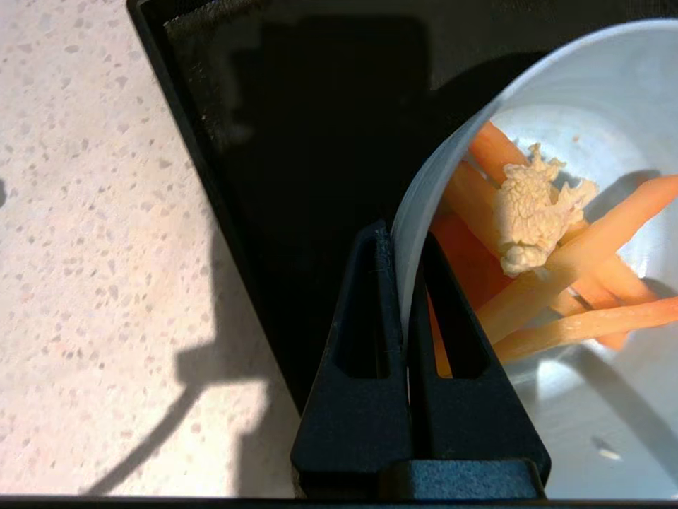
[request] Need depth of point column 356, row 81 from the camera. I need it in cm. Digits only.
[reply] 16.2
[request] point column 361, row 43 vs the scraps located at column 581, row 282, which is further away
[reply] point column 361, row 43
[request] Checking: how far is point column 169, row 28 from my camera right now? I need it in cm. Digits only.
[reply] 16.4
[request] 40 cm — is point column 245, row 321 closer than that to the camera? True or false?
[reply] True.
